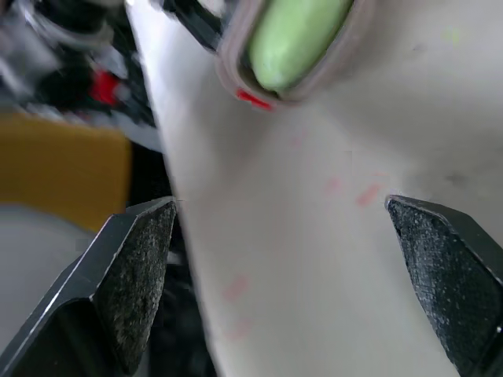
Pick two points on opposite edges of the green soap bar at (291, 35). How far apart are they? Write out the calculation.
Actual size ≈ 2.5 cm
Edges: (260, 21), (324, 51)
Size in the image = sqrt((324 - 260)^2 + (51 - 21)^2) = 71 px
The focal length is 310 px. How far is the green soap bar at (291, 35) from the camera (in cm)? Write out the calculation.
Depth = focal length * actual size / size in the image = 310 * 2.5 / 71 = 10.9 cm
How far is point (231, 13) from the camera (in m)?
0.112
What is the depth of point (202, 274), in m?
0.207
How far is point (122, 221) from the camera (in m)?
0.071
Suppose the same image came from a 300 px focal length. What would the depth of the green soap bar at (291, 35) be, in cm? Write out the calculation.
Depth = focal length * actual size / size in the image = 300 * 2.5 / 71 = 10.6 cm
